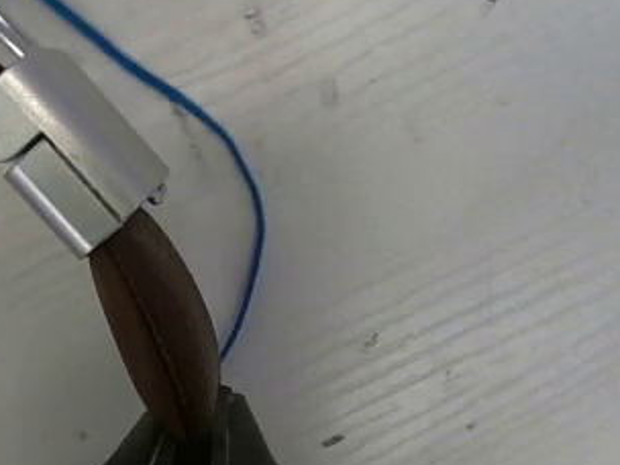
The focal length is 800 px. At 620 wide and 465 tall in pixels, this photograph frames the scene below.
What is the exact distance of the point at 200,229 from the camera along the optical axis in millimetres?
161

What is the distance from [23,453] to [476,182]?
0.11 meters

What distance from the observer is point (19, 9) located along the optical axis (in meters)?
0.15

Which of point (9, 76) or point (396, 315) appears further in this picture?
point (396, 315)

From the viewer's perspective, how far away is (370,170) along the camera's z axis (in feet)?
0.53

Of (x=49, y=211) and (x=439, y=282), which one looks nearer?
(x=49, y=211)

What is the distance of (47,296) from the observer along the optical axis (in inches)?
6.26

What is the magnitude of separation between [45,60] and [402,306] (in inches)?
3.41

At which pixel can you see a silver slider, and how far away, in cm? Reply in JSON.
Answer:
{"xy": [64, 145], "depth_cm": 10.7}

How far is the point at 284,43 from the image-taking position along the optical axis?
0.16 metres

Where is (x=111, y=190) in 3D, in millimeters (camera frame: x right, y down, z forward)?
(-27, -6, 108)

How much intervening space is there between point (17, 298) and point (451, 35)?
0.10 metres

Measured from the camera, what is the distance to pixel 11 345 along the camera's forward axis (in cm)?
15.9

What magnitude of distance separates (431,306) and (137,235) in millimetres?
73

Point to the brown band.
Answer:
(156,321)

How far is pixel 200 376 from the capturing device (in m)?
0.12

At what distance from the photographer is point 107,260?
0.364ft

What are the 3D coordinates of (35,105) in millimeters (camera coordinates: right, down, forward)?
(-37, -17, 106)
